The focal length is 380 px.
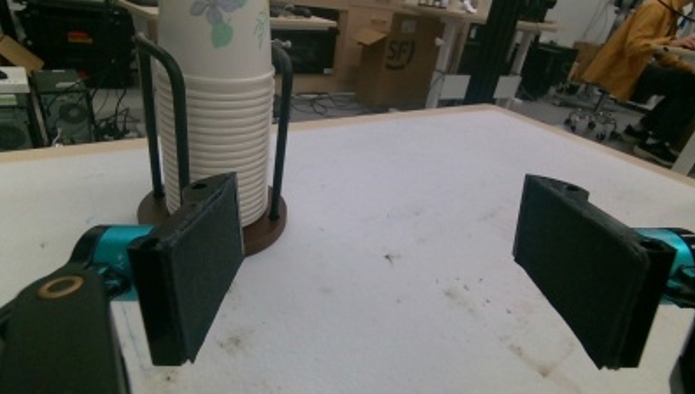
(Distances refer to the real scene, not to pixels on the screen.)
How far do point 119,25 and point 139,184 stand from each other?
8.154 feet

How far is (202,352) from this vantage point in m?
0.20

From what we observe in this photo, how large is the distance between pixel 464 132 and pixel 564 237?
51.3 cm

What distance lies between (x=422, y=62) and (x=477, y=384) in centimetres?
278.3

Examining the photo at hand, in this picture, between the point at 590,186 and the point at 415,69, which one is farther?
the point at 415,69

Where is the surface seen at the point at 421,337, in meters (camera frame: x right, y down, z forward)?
(0.043, 0.082, 0.225)

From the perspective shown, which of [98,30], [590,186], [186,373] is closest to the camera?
[186,373]

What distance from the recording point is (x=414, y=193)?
1.242 feet

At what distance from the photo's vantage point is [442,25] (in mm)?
2636

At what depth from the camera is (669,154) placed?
2616mm

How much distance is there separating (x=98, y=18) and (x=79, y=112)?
1.21 meters

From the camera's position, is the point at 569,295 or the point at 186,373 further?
the point at 186,373

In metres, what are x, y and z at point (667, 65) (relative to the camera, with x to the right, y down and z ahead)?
(2.163, -0.887, 2.548)

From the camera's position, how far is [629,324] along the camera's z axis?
0.07m

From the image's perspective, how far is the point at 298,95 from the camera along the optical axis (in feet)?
9.22

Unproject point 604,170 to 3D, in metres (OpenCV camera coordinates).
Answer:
(0.351, -0.036, 0.516)

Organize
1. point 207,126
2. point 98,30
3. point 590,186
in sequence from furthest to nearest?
point 98,30, point 590,186, point 207,126

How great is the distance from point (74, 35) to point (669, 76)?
3.78 meters

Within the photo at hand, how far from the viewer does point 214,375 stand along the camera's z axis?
18.5 cm

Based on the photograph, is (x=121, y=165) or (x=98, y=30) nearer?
(x=121, y=165)

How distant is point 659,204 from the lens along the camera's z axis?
1.458ft

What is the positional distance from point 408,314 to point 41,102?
154.6 centimetres

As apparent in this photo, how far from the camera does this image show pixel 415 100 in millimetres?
2882
